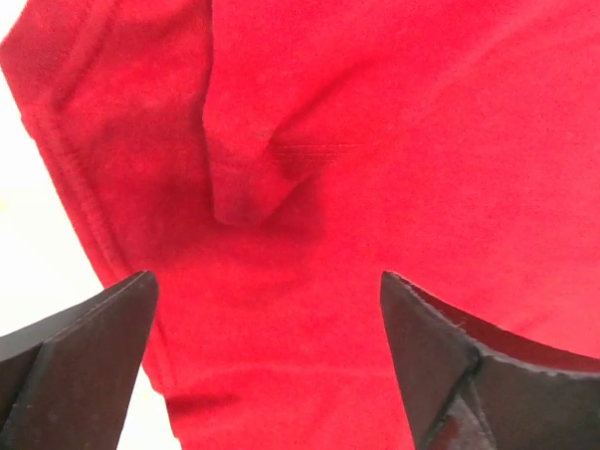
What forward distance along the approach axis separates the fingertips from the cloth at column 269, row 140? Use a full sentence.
Counting only the direction the gripper points, the cloth is ahead of the jaw tips by 0.052 meters.
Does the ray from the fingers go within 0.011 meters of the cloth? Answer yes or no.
no
